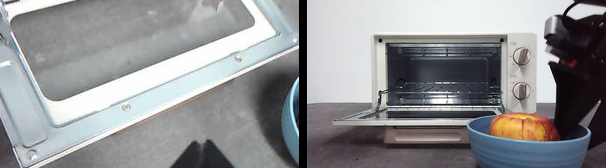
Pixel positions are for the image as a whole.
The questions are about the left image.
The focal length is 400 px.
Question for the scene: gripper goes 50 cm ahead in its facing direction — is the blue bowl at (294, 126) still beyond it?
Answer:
no
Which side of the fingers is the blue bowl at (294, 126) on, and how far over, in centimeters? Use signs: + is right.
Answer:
8
